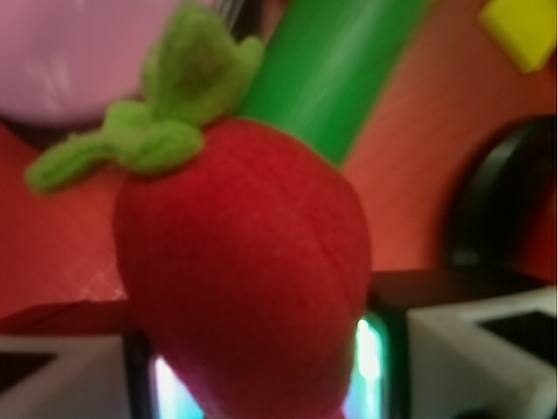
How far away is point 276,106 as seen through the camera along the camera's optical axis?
0.213 feet

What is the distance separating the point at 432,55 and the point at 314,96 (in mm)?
58

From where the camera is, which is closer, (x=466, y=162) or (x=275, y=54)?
(x=275, y=54)

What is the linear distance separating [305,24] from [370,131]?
43mm

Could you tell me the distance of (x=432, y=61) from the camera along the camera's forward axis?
91 millimetres

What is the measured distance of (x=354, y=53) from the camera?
63 millimetres

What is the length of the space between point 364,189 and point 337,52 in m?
0.048

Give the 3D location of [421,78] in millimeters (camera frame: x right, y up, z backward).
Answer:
(52, 45, -92)

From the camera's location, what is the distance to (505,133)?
97 mm

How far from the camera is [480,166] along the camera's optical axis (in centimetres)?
9.8

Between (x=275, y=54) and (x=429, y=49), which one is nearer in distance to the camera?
(x=275, y=54)

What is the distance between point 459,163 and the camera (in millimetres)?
98

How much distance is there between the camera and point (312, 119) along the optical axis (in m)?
0.066

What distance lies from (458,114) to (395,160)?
28 millimetres

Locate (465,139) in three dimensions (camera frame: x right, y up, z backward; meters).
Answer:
(0.070, 0.026, -0.097)

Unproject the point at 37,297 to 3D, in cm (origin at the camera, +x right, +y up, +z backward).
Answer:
(-8.1, -3.0, -9.6)

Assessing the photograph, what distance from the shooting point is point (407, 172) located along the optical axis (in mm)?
97

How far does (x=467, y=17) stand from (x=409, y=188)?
6.3cm

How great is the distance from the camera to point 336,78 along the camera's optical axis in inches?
2.53

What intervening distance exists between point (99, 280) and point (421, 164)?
118mm
